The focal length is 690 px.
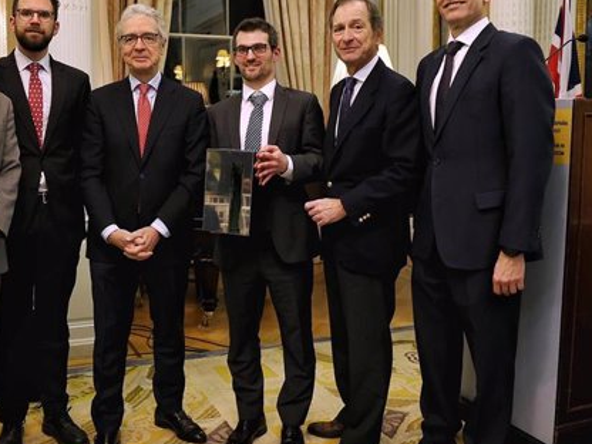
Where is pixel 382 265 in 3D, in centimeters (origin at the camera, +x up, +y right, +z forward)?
(-17, 33, 273)

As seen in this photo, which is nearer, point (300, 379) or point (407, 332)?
point (300, 379)

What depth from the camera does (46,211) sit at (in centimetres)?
277

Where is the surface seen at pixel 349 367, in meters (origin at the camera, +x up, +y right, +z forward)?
(-0.60, 0.22, 2.86)

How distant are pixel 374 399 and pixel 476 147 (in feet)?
3.61

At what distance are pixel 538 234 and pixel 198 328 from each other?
3.07 metres

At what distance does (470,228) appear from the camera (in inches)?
96.2

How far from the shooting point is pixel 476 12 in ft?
8.08

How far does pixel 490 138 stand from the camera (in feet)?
7.89

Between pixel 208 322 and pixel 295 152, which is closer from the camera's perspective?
pixel 295 152

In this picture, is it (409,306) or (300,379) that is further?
(409,306)

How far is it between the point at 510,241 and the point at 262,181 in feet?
3.01

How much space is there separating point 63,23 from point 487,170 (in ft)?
9.84

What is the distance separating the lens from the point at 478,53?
2426mm

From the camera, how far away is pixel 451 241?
247 centimetres

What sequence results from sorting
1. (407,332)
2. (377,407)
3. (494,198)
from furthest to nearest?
(407,332)
(377,407)
(494,198)

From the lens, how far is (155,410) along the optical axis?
131 inches

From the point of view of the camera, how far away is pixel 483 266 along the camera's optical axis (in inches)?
96.1

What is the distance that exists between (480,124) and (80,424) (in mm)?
2317

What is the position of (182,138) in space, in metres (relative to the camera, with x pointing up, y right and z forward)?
(0.35, -0.47, 2.83)

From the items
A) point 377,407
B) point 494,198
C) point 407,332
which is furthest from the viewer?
point 407,332

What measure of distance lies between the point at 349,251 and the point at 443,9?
0.97 meters

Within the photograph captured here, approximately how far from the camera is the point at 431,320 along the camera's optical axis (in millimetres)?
2758
